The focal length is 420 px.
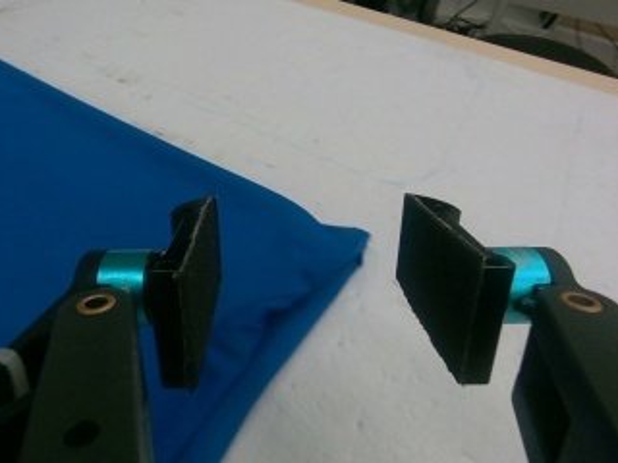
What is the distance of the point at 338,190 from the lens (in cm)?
24.6

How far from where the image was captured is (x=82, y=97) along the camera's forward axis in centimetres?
28.1

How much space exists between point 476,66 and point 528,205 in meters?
0.16

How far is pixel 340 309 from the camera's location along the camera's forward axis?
0.637 ft

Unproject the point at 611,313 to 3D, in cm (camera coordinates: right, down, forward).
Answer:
(4.8, 1.3, 7.2)

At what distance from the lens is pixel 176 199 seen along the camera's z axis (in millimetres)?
221

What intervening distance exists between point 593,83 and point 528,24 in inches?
82.53

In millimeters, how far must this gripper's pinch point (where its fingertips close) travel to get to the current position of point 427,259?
32

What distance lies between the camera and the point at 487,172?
27.0cm

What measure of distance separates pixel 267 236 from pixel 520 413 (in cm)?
14.5

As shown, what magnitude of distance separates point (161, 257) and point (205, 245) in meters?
0.01

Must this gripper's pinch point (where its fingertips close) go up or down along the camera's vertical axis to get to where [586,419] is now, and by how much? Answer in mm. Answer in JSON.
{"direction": "down", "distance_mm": 18}

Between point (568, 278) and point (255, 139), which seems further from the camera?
point (255, 139)

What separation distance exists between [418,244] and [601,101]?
326mm

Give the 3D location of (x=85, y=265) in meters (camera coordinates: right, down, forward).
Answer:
(-0.045, 0.007, 0.081)

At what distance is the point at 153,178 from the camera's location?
23.0 centimetres

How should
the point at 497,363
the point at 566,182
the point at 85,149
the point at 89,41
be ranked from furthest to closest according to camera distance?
the point at 89,41, the point at 566,182, the point at 85,149, the point at 497,363

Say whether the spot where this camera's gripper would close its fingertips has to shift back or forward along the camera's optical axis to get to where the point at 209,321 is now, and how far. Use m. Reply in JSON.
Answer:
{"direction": "back", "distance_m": 0.017}

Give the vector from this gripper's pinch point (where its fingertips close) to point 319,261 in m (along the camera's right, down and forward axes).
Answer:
(0.007, 0.007, 0.083)

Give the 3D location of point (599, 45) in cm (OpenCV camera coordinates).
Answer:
(125.6, -81.2, 194.6)

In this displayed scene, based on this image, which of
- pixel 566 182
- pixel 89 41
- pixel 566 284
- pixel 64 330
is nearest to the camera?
pixel 64 330

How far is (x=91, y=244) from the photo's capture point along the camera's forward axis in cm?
19.8

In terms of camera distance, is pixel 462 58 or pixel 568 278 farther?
pixel 462 58

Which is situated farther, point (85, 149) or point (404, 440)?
point (85, 149)

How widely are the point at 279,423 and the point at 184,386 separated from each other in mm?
90

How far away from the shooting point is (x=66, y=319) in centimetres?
6.3

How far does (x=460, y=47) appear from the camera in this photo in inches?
15.12
